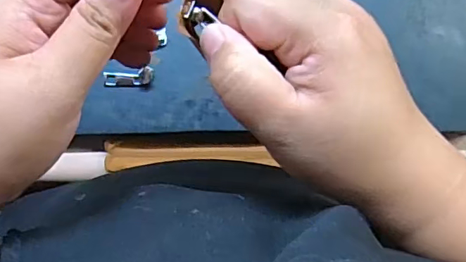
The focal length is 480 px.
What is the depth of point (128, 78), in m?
0.368
